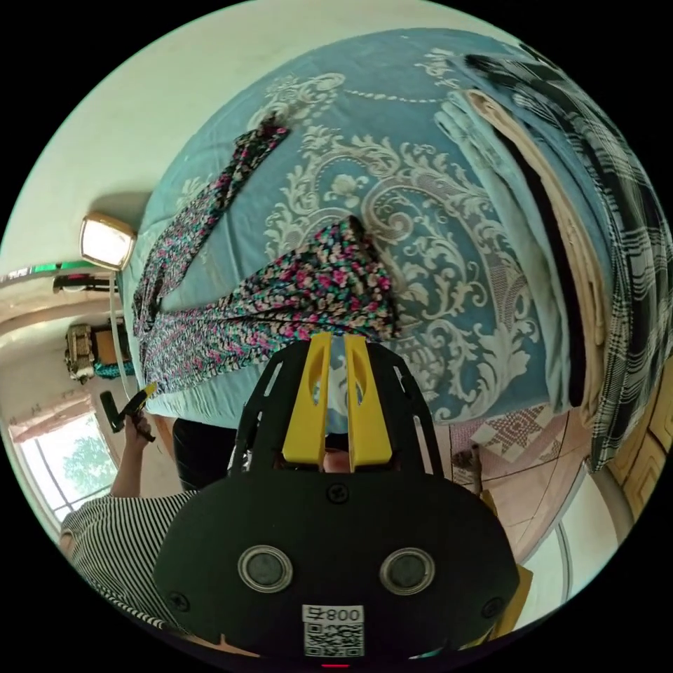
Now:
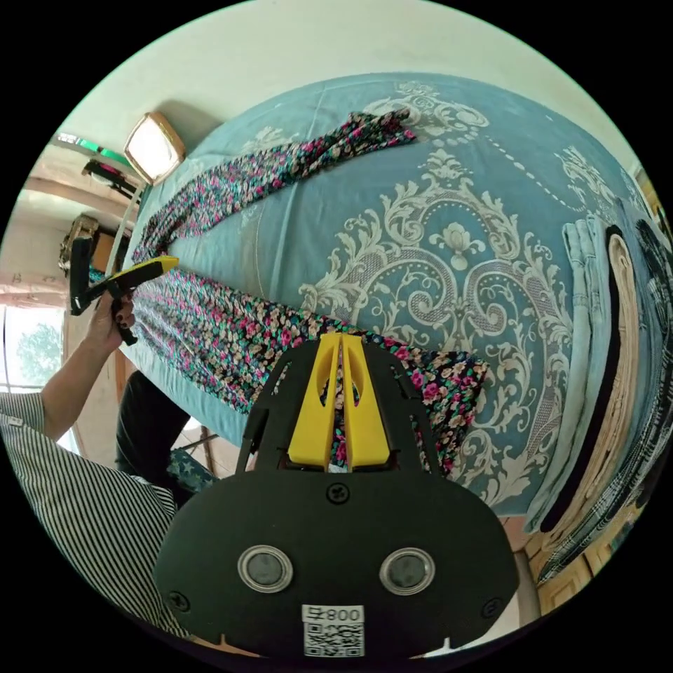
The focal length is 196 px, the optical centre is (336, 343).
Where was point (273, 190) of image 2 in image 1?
[212, 226]
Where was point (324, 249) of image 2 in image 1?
[261, 248]
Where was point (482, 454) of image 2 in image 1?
[454, 342]
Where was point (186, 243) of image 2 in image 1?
[171, 298]
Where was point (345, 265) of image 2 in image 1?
[278, 250]
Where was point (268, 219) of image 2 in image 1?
[217, 248]
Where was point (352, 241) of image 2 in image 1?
[275, 232]
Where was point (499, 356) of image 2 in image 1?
[419, 251]
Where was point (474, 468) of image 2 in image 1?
[453, 358]
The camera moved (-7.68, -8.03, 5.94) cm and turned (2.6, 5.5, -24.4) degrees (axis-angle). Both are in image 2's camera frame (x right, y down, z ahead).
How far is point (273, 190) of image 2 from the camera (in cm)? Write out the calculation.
Same point in image 1: (212, 226)
Lens distortion: too large to triangulate
Depth by eye ≈ 32.2 cm
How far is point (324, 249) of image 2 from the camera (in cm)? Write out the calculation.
Same point in image 1: (261, 248)
Lens distortion: too large to triangulate
Depth by eye ≈ 28.6 cm
